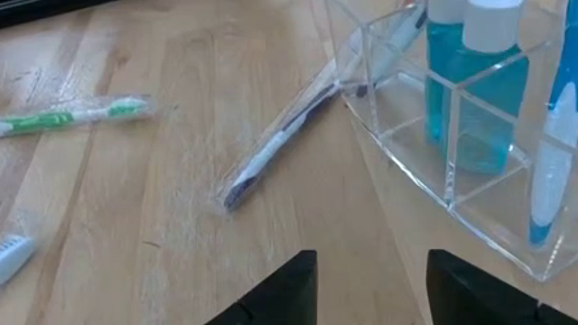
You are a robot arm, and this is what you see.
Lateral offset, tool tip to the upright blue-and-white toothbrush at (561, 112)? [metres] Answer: 0.086 metres right
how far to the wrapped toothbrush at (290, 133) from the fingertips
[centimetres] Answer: about 18.0 centimetres
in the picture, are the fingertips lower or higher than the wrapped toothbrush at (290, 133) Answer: lower
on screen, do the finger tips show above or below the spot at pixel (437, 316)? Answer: above
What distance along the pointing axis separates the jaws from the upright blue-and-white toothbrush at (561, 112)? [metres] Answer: about 0.082 metres
